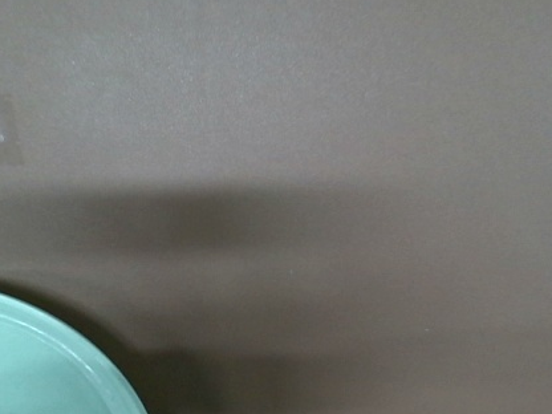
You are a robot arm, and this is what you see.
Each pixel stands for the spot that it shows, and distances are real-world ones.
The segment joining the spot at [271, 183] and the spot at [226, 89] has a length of 4.5 centimetres.
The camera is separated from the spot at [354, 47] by 23.4 centimetres.
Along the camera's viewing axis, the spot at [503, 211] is 25.3 centimetres out.
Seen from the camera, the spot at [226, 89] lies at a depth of 22.8 centimetres.
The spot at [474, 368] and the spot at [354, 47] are 16.8 centimetres apart.
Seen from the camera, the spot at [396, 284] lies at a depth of 24.9 centimetres.
